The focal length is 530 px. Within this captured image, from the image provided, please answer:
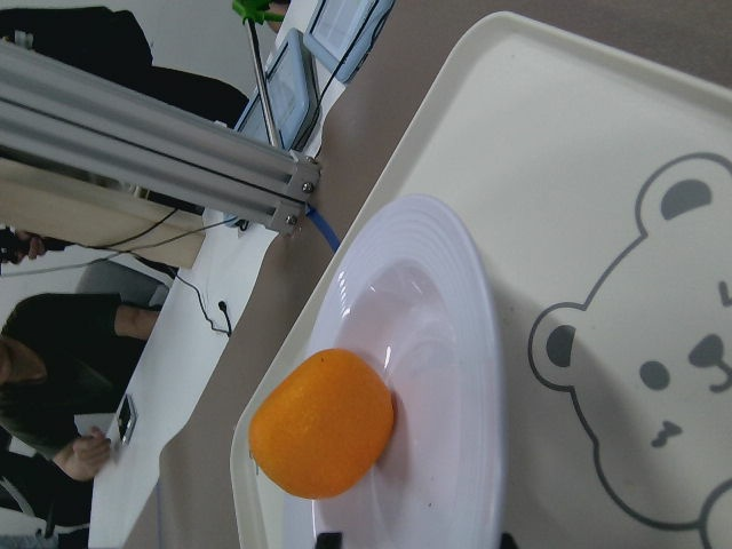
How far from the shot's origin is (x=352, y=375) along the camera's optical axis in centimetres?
19.9

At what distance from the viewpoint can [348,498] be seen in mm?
211

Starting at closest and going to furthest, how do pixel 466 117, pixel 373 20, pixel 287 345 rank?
pixel 466 117, pixel 287 345, pixel 373 20

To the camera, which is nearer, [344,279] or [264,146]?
[344,279]

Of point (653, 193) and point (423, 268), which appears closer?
point (423, 268)

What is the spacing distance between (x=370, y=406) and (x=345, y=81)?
0.353 metres

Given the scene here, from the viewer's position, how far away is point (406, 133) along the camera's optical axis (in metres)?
0.324

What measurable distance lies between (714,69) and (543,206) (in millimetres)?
79

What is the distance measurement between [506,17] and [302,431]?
23.2cm

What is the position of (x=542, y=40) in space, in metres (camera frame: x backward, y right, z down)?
(-0.262, 0.088, -0.115)

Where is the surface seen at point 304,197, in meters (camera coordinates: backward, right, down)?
(-0.443, -0.052, -0.063)

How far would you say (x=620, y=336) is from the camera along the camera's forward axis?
0.191 meters

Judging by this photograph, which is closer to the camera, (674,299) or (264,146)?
(674,299)

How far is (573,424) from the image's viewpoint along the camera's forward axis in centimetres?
19.7

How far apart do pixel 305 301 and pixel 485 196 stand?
0.182 m

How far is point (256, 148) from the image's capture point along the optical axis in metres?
0.411

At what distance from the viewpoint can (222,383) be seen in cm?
49.6

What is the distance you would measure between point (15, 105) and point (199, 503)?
13.48 inches

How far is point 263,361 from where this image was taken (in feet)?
1.430

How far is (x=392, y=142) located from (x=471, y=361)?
0.257 metres

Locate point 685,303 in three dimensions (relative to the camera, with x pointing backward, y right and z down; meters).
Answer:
(-0.176, 0.107, 0.010)

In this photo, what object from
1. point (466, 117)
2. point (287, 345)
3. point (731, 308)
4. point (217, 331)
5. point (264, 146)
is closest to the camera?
point (731, 308)

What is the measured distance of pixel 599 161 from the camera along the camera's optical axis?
0.715ft
